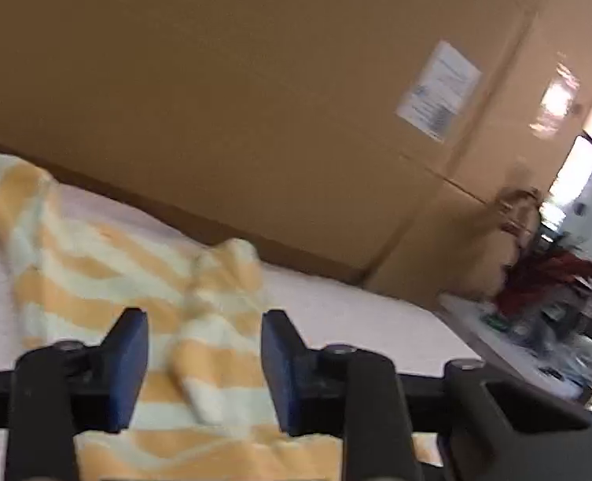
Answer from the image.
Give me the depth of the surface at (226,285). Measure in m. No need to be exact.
0.41 m
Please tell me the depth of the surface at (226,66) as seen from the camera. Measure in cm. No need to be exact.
45 cm
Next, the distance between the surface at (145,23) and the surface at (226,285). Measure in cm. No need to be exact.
20 cm
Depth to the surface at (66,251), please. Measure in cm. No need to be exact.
33 cm
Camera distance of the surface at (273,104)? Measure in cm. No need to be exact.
50 cm
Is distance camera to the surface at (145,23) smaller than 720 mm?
yes
